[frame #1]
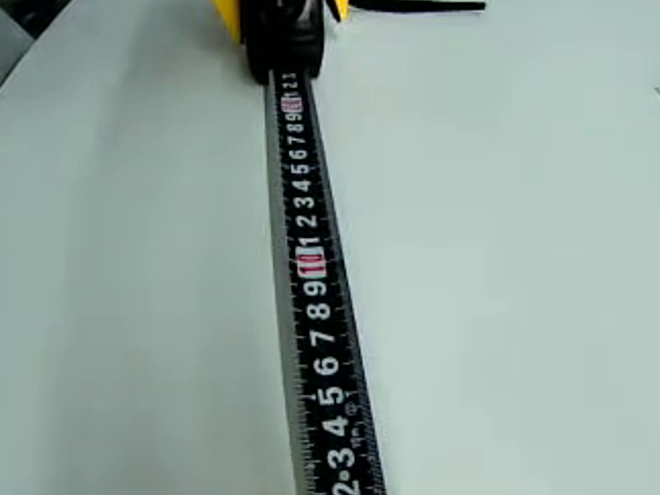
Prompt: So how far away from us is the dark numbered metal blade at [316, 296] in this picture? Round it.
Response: 15 cm

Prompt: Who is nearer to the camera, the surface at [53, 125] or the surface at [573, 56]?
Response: the surface at [53, 125]

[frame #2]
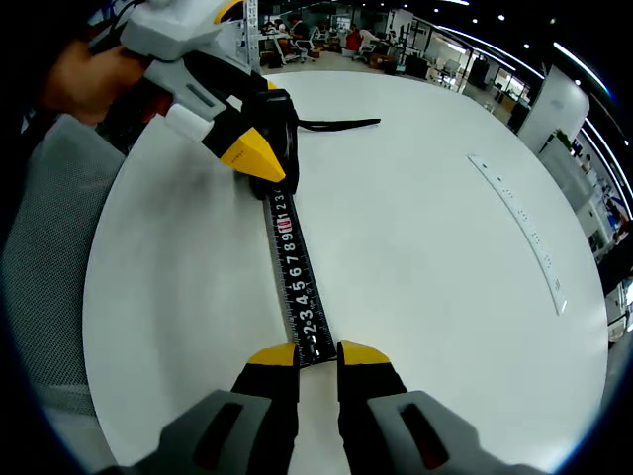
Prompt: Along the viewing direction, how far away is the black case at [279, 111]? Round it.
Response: 13 cm

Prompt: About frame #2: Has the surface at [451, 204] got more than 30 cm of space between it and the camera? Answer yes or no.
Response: no

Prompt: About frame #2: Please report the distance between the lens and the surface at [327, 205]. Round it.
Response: 18 cm

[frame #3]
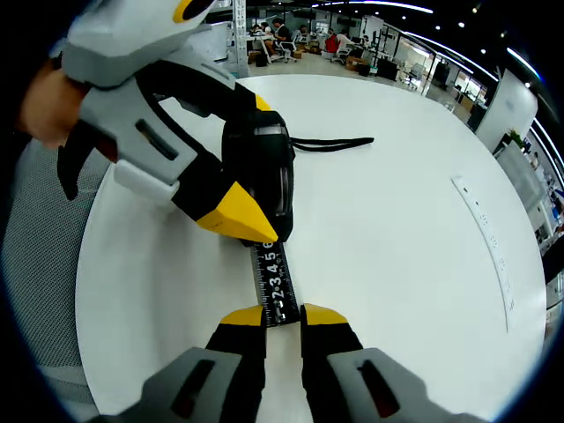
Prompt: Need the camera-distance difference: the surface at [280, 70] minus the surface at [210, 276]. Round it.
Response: 251 cm

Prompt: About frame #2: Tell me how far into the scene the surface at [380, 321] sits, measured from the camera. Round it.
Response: 14 cm

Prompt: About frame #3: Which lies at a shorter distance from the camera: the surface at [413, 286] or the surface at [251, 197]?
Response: the surface at [251, 197]

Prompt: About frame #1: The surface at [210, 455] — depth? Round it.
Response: 13 cm

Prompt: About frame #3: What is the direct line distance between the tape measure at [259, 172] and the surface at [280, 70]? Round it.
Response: 372 cm

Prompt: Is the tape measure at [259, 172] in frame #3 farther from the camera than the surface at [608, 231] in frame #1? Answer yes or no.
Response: no

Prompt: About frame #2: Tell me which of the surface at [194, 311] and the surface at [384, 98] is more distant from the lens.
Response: the surface at [384, 98]

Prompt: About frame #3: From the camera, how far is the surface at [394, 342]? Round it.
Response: 11 cm

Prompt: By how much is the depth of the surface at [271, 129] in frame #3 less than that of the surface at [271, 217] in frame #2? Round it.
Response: 6 cm

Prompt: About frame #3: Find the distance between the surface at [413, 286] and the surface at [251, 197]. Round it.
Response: 15 cm

